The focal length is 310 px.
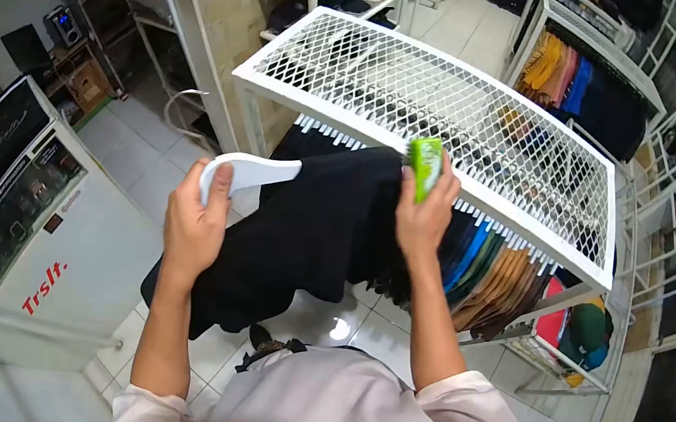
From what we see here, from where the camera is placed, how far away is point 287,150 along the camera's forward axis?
0.82 m

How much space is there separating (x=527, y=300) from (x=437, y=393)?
54.2cm

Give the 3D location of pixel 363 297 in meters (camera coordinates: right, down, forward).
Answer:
(0.136, 0.437, 1.527)

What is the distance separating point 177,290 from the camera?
29.4cm

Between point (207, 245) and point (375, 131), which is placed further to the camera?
point (375, 131)

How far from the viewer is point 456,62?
0.71 metres

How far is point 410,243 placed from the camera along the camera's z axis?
1.393ft

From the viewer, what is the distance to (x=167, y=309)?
29.3cm

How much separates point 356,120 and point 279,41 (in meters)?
0.32

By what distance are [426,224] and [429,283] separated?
8.2 cm

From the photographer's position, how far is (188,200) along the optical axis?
29.0 centimetres

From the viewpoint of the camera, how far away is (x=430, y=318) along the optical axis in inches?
16.18

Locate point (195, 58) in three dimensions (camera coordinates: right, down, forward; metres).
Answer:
(-0.522, -0.575, 0.976)

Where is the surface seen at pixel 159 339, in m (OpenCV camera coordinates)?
(-0.199, 0.151, 0.292)

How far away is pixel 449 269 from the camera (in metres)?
0.75

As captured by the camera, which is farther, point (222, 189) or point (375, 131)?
point (375, 131)

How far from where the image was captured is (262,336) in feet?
4.34

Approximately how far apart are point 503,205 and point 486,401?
1.112 feet

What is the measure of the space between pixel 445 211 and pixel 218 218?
1.013 feet

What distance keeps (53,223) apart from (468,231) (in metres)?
1.21
